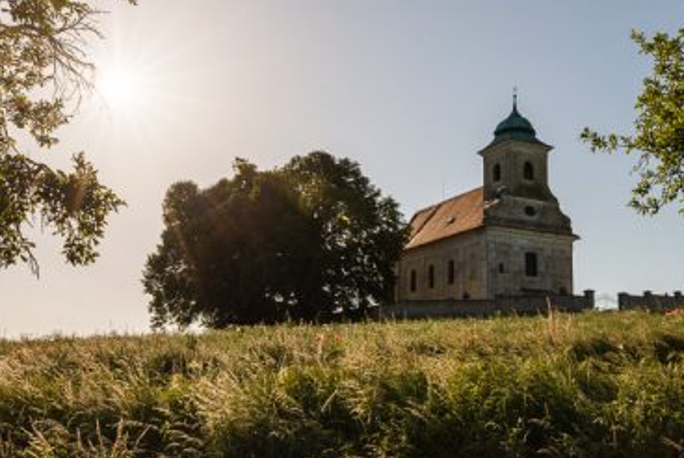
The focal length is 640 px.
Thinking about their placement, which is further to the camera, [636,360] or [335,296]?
[335,296]

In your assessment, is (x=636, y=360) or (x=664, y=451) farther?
(x=636, y=360)

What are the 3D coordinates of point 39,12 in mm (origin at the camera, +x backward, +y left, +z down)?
(-8486, 3619, -2621)

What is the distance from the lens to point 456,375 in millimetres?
7179

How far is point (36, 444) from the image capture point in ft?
22.4

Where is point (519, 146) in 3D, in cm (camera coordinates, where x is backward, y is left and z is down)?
(-4678, -1323, -614)

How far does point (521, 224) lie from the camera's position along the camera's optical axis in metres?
44.6

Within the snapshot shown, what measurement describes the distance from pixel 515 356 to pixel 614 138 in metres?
3.55

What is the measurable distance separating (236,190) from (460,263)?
18538mm

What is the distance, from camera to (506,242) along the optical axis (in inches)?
1741

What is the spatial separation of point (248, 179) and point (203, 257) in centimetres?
488

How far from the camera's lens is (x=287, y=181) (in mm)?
36304

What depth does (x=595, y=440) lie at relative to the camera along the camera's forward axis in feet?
18.9

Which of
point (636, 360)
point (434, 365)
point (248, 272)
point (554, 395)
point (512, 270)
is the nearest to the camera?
point (554, 395)

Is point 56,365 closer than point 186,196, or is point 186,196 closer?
point 56,365

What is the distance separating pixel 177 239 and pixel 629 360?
1274 inches

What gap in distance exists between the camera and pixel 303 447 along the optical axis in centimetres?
612

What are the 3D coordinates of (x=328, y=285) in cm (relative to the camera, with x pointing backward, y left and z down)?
(-3522, 66, 310)

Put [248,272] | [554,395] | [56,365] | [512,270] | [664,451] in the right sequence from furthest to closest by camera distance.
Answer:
[512,270]
[248,272]
[56,365]
[554,395]
[664,451]

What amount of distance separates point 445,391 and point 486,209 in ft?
131

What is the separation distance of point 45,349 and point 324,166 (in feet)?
79.9

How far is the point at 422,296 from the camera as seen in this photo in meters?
51.8

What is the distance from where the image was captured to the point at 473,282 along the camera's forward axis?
44.9 meters
